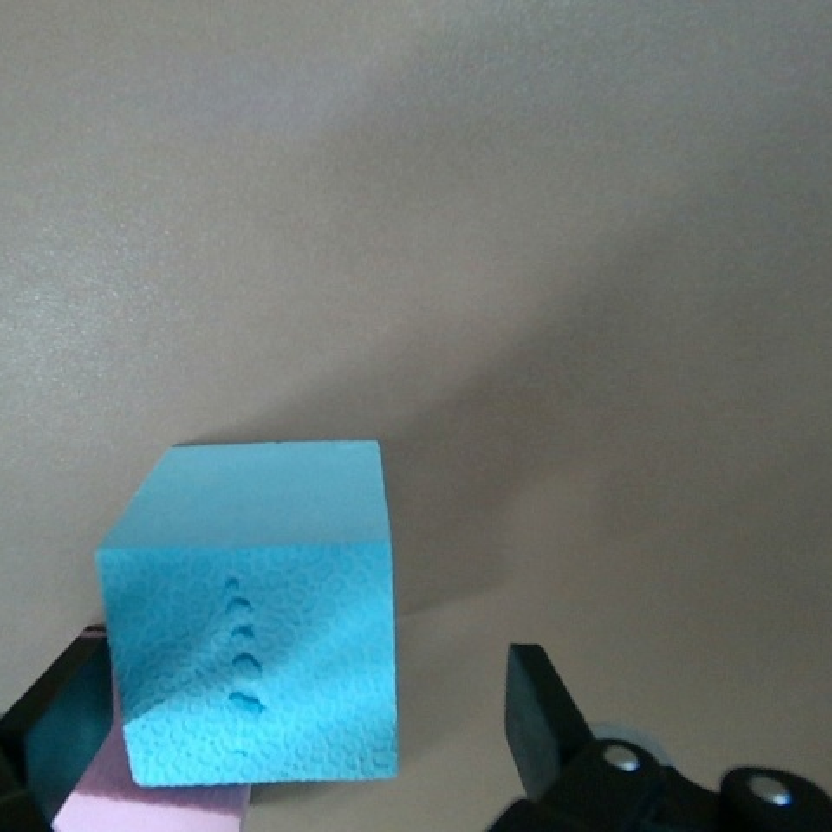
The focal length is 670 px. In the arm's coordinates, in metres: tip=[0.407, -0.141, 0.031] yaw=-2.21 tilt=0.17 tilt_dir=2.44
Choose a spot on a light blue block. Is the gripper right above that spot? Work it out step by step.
Light blue block: at (245, 564)
Where the gripper would land: (309, 677)
Offset right in the image ≈ -0.009 m
Offset up in the image ≈ 0.043 m
Image right, in the arm's axes = (cos(yaw), sin(yaw)) = (cos(-2.21), sin(-2.21)) = (-0.597, -0.803)
Image up, in the arm's axes = (-sin(yaw), cos(yaw)) = (0.803, -0.597)
Move = offset right × image right + offset up × image up = -0.009 × (-0.597, -0.803) + 0.043 × (0.803, -0.597) = (0.040, -0.018) m
New position = tip + move = (0.407, -0.141) + (0.040, -0.018) = (0.447, -0.159) m
Distance to move = √(0.040² + (-0.018)²) = 0.044 m
Lined up (within 0.02 m)? 0.044 ≥ 0.02, so no
